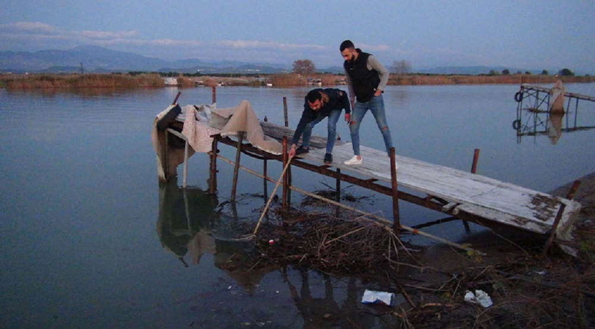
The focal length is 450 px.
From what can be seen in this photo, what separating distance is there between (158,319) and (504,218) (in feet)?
13.6

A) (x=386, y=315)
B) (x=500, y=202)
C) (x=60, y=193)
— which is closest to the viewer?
(x=386, y=315)

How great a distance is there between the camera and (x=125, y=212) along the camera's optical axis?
8.66 m

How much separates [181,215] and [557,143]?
47.9ft

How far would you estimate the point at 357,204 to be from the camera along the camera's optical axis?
895 cm

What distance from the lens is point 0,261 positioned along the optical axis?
253 inches

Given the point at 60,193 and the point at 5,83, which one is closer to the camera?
the point at 60,193

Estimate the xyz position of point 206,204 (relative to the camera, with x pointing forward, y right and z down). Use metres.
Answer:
(9.26, -1.88, 0.83)

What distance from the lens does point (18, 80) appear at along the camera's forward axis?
127ft

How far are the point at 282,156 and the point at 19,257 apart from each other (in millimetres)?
4292

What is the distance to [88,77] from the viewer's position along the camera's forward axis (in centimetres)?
4216

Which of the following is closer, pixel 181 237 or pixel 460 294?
pixel 460 294

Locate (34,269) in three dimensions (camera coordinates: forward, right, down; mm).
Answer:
(6242, -3650, 1460)

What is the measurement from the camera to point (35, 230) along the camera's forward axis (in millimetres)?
7605

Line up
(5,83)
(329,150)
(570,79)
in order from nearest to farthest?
1. (329,150)
2. (5,83)
3. (570,79)

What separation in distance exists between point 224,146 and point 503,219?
33.7ft

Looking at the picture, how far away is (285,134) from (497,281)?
5.47 metres

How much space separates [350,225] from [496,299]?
7.64 ft

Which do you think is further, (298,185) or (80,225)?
(298,185)

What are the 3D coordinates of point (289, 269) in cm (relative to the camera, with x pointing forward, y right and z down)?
(605, -11, 141)

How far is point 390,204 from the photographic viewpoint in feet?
29.4

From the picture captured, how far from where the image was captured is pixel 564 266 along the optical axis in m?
5.21

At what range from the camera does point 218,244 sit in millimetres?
7129
